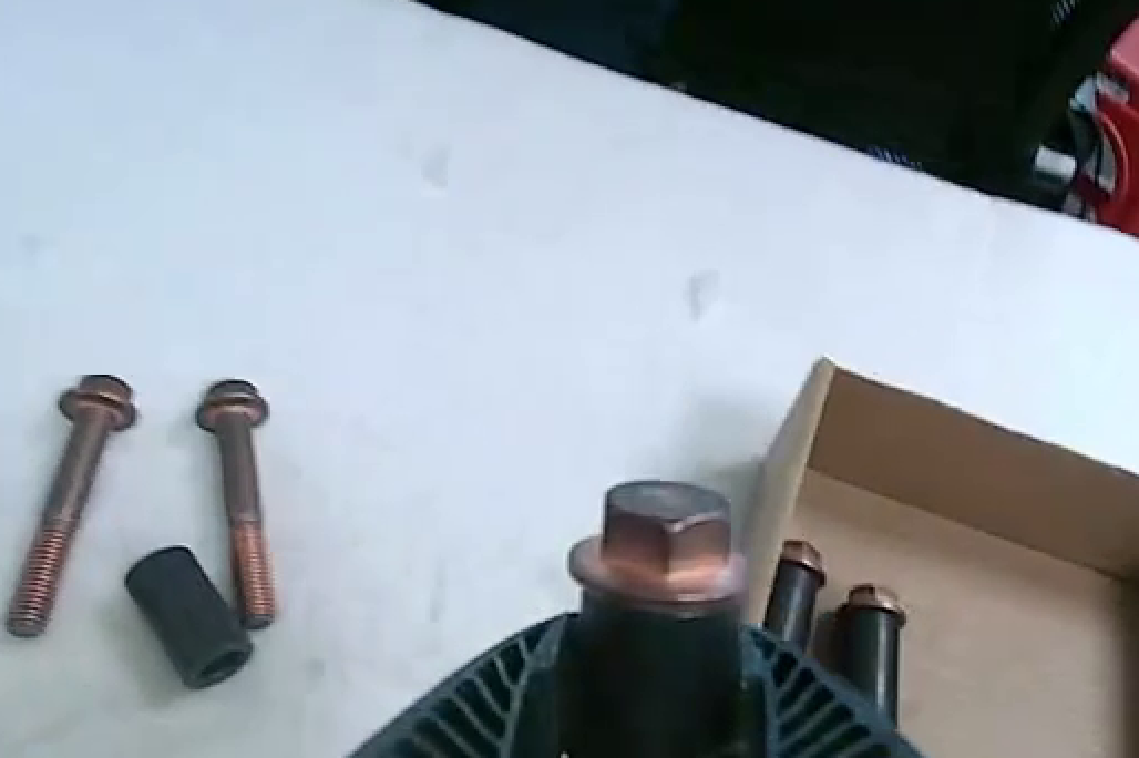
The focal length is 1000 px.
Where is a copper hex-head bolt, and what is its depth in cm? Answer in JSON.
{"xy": [96, 404], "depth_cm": 28.5}
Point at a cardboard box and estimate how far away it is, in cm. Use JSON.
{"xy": [1106, 685], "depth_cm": 32.4}
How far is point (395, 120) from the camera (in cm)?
41.0
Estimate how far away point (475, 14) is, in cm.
51.6
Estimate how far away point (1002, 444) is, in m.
0.309
